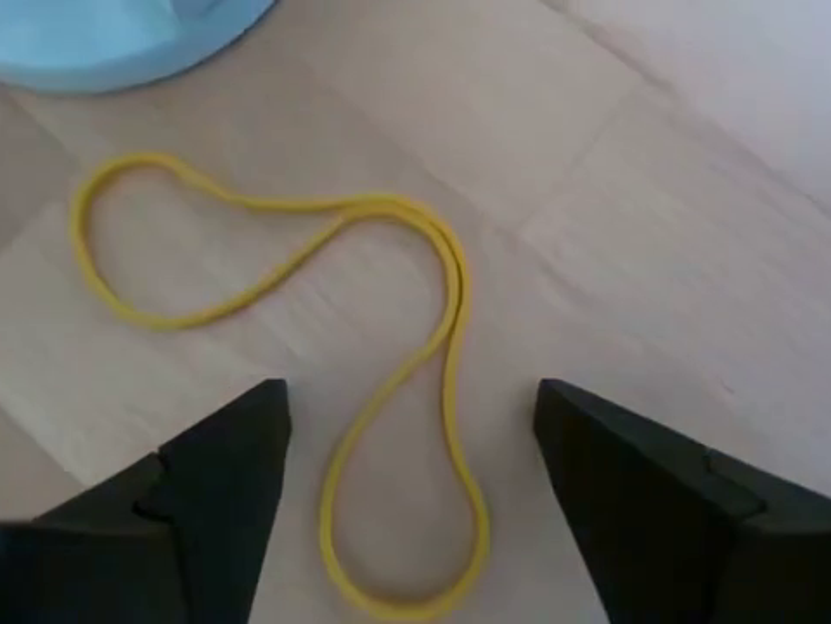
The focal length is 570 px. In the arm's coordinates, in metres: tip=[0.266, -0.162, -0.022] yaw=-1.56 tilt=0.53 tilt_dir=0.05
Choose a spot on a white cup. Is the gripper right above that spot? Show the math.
White cup: at (77, 37)
Going straight down, the gripper lands at: (420, 404)
Offset right in the picture ≈ -0.066 m
Offset up in the picture ≈ 0.070 m
Picture right, in the arm's axes = (cos(yaw), sin(yaw)) = (cos(-1.56), sin(-1.56)) = (0.011, -1.000)
Picture up, in the arm's axes = (-sin(yaw), cos(yaw)) = (1.000, 0.011)
Move = offset right · picture right + offset up · picture up = -0.066 · (0.011, -1.000) + 0.070 · (1.000, 0.011) = (0.069, 0.067) m
New position = tip + move = (0.266, -0.162) + (0.069, 0.067) = (0.335, -0.095) m
Length of the move = √(0.069² + 0.067²) = 0.096 m
Lined up (within 0.02 m)? 0.096 ≥ 0.02, so no
